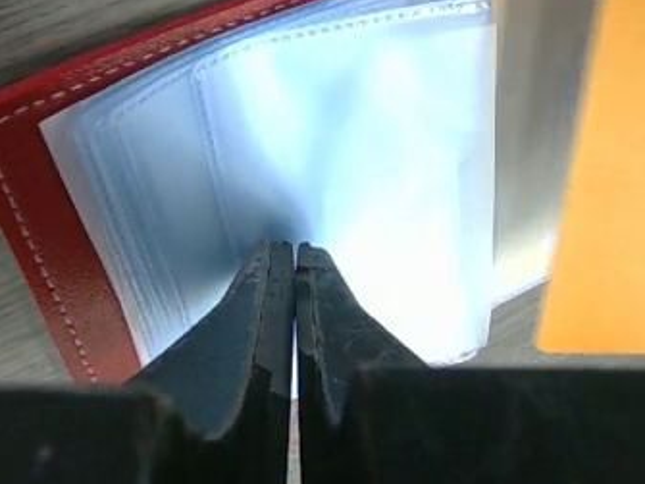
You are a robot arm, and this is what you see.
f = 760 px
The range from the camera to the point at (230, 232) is 14.1cm.
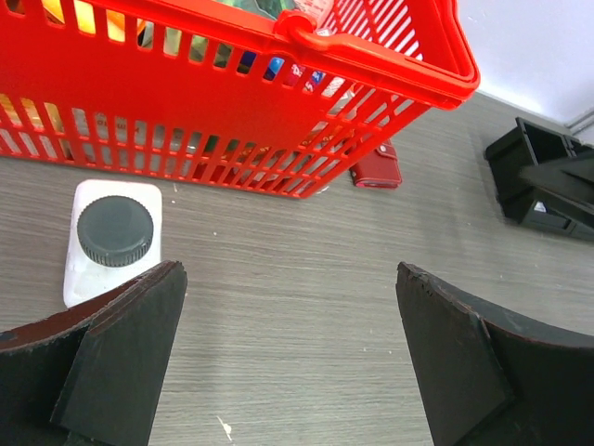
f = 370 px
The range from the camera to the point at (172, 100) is 26.2cm.
